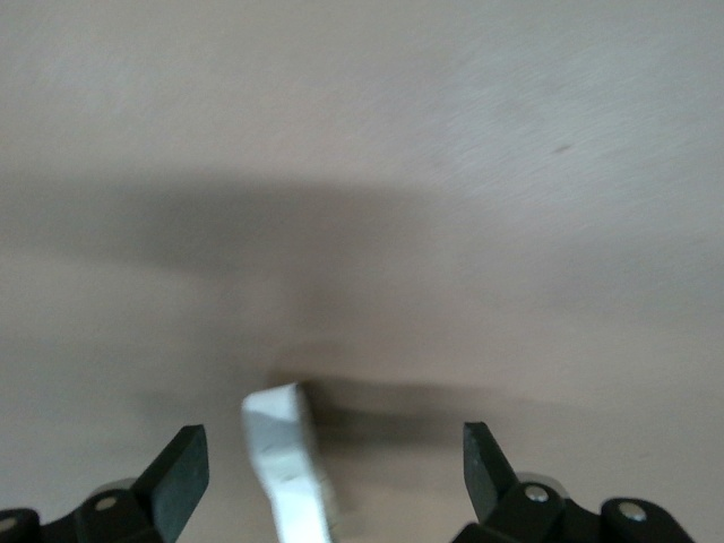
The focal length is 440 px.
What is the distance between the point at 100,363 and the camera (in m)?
0.175

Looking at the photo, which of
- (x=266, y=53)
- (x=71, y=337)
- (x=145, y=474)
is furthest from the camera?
(x=71, y=337)

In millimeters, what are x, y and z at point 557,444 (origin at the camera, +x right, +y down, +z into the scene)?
(77, 68, 173)

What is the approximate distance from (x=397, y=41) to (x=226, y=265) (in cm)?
9.8

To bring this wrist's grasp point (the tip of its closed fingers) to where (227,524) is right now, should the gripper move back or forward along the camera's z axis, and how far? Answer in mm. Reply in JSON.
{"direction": "forward", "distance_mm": 25}

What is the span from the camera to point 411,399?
0.564 feet

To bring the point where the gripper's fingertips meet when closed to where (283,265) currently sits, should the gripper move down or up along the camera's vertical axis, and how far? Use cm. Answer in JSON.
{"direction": "up", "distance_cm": 6.3}

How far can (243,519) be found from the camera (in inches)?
7.42

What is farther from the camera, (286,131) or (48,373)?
(48,373)

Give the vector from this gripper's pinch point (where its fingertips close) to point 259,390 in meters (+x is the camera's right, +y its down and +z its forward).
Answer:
(-0.031, -0.013, 0.010)

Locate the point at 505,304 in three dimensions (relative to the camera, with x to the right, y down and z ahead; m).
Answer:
(0.052, 0.012, 0.161)

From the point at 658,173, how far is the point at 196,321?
0.176 metres

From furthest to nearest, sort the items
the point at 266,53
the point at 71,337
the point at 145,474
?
the point at 71,337 > the point at 266,53 > the point at 145,474

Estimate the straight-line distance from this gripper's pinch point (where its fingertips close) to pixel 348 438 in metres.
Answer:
0.016

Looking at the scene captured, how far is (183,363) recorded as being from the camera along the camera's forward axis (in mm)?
173

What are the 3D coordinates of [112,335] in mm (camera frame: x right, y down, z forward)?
(-100, 25, 172)

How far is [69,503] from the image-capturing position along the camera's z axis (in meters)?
0.191

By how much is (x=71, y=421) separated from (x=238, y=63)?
0.159 meters

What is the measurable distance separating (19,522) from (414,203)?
0.448 feet

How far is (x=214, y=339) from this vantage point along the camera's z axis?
6.71 inches

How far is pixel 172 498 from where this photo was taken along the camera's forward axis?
0.400 feet

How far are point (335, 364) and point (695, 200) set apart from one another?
141 millimetres

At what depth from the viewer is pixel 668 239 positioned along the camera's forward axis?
15.4 cm

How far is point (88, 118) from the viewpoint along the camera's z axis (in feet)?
0.503

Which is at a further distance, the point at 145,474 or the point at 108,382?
the point at 108,382

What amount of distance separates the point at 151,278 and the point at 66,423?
77 mm

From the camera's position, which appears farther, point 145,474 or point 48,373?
point 48,373
